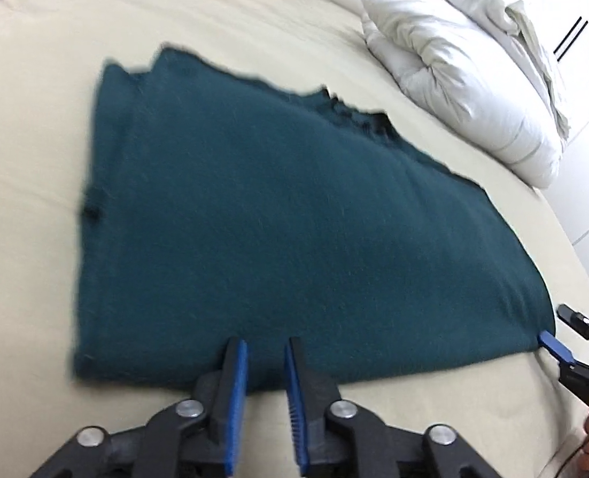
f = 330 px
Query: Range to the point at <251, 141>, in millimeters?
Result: approximately 201 millimeters
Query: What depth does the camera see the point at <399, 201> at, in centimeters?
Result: approximately 25.2 centimeters
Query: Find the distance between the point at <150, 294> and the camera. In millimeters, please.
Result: approximately 116 millimeters
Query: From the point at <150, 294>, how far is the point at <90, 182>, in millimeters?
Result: approximately 66 millimeters
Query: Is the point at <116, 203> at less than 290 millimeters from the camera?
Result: yes
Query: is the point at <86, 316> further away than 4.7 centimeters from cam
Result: yes
